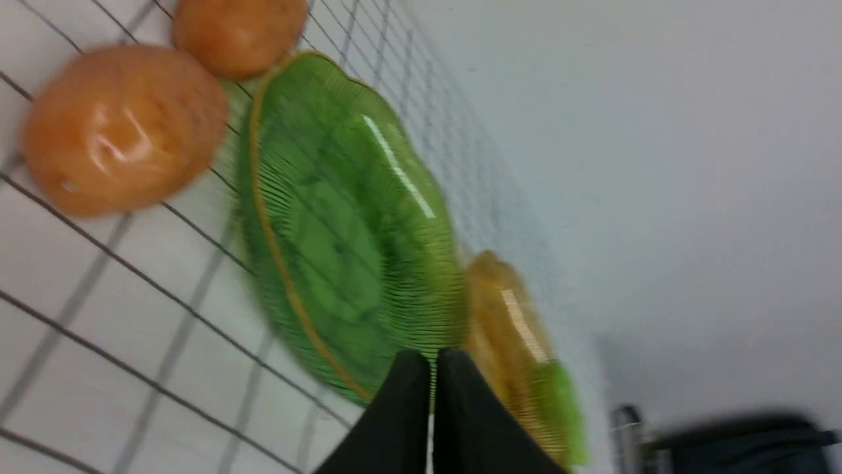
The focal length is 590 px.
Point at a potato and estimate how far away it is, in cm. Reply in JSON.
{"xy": [123, 127], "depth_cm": 20.8}
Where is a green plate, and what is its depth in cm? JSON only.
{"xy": [349, 232], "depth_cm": 42.3}
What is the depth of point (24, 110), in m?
0.228
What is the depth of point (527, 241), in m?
0.945
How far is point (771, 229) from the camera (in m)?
0.929
